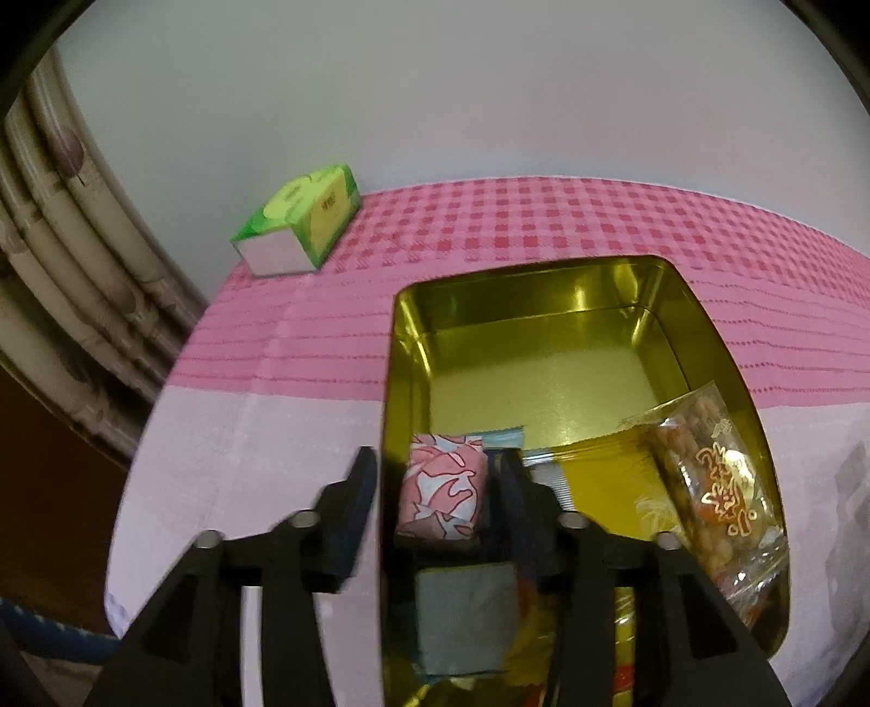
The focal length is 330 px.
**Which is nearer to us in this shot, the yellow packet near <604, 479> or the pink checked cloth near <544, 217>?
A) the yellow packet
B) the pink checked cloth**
A) the yellow packet

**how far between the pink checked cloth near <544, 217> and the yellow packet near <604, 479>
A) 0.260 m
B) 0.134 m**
A) 0.260 m

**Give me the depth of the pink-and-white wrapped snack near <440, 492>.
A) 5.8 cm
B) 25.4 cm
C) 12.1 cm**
C) 12.1 cm

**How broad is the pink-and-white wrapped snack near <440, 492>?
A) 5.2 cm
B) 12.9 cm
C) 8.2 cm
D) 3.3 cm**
D) 3.3 cm

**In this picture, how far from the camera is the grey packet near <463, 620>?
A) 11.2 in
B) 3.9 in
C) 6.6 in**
B) 3.9 in

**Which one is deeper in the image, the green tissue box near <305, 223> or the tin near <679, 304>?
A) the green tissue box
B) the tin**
A) the green tissue box

